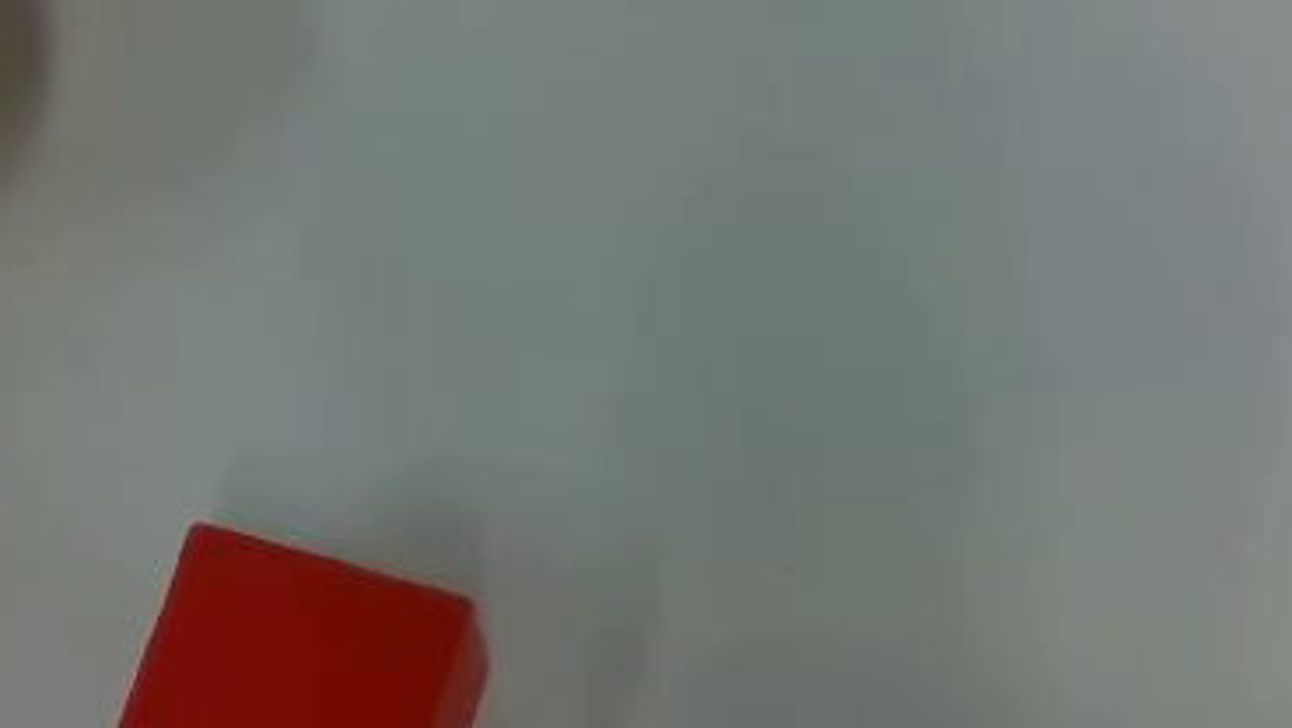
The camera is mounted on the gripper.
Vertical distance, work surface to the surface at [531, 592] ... 0.0 cm
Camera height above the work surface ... 38.5 cm
